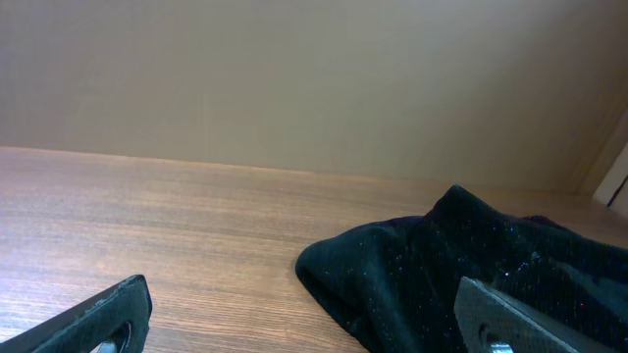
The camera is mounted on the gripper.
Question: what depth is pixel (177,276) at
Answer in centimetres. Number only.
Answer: 35.4

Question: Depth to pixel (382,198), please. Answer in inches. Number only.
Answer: 21.6

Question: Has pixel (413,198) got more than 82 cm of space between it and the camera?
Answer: no

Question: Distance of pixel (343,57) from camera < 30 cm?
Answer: no

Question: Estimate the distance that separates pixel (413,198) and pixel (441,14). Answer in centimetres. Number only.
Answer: 30.3

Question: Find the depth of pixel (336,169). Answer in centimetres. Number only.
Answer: 63.2

